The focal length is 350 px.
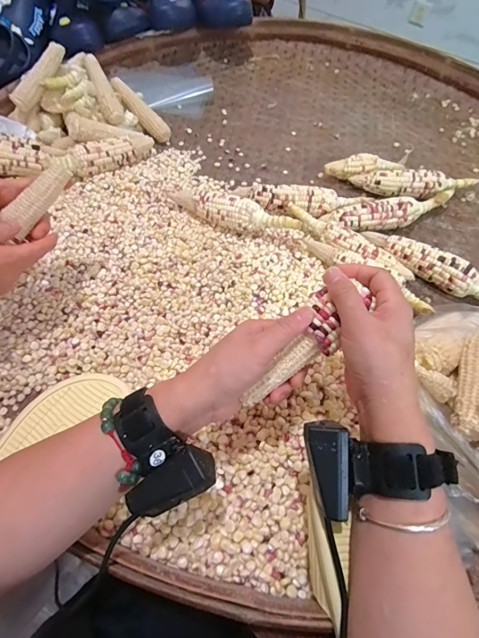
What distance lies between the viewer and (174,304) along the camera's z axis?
0.495 m

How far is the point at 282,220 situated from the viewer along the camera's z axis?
0.533m

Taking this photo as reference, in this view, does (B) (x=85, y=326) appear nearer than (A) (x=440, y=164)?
Yes

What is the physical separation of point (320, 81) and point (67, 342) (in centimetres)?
92.4

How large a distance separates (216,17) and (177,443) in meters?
1.052

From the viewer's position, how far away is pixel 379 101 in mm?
879

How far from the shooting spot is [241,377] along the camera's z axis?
0.921 ft

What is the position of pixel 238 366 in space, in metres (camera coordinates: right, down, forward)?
(-0.001, 0.038, 0.280)

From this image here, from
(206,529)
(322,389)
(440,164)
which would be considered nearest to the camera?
(206,529)

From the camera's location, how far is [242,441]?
0.389 metres

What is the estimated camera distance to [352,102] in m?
0.871

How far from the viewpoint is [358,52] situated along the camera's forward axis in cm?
95.9

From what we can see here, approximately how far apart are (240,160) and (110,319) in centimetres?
44.4

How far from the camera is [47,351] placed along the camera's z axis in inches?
17.70

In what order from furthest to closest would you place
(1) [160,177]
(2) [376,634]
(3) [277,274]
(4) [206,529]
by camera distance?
(1) [160,177] > (3) [277,274] > (4) [206,529] > (2) [376,634]

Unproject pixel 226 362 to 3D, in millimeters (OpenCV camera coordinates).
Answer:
(-10, 35, 281)

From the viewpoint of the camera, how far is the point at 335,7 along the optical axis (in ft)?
6.650

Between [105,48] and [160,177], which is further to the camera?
[105,48]

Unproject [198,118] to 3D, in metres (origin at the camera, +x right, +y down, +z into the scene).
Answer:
(-0.097, -0.471, 0.816)

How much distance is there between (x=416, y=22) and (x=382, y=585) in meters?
2.508

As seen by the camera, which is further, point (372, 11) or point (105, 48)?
point (372, 11)

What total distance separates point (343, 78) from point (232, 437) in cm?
100.4

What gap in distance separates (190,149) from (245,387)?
639 mm
